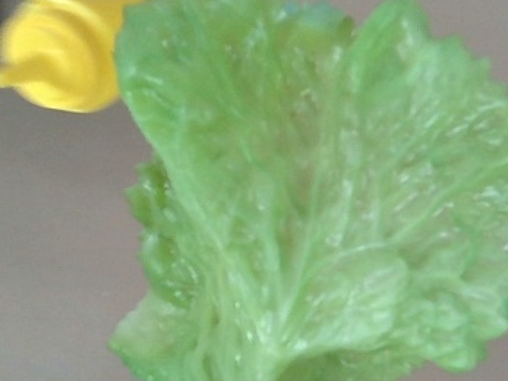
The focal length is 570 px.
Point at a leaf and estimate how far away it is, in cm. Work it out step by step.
Location: (319, 211)
Endpoints: (124, 20), (453, 372)
Span in the image = √((453 − 124)² + (372 − 20)²) = 482 px
Real span ≈ 11.7 cm
Distance from the camera = focal length × real span / span in the image = 570 × 11.7 / 482 = 13.8 cm
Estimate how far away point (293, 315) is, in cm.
13.9
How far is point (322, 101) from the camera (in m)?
0.132
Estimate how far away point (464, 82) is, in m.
0.131
